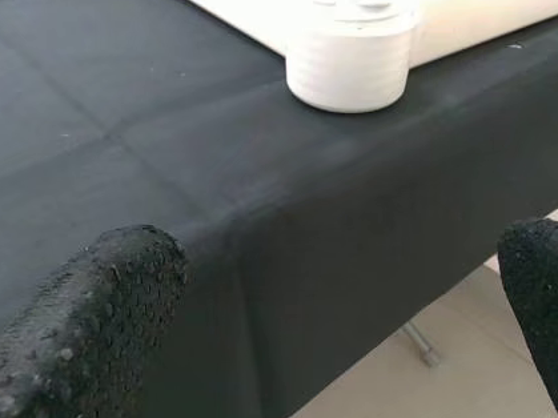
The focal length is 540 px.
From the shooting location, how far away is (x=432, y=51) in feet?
0.856

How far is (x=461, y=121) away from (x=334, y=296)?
102 millimetres

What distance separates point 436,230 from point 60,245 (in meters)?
0.166

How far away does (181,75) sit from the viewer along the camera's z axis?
0.275m

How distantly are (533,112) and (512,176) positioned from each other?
35 mm

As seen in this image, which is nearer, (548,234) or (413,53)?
(548,234)

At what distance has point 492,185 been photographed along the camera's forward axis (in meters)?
0.275

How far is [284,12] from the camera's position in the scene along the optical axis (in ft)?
0.828

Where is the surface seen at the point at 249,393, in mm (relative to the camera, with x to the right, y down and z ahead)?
(-12, 74, 217)

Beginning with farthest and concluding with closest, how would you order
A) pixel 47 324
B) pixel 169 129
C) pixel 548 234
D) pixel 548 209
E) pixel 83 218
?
pixel 548 209
pixel 169 129
pixel 83 218
pixel 548 234
pixel 47 324

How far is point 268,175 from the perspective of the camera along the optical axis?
0.217 meters

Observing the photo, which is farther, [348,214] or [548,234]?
[348,214]

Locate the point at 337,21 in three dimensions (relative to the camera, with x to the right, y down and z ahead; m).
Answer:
(0.023, -0.073, 0.208)

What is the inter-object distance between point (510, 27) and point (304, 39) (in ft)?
0.456

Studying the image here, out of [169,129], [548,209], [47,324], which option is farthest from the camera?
[548,209]

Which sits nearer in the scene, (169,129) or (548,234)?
(548,234)

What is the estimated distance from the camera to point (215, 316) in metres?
0.190

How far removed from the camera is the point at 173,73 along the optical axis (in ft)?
0.906

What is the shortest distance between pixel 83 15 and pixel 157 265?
293mm

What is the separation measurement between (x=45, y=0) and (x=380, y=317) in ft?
0.951

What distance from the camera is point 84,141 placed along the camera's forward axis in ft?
0.761

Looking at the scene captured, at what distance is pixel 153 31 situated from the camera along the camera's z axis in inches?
12.38

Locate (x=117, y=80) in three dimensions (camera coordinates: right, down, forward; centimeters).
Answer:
(-8.1, -6.5, 27.1)
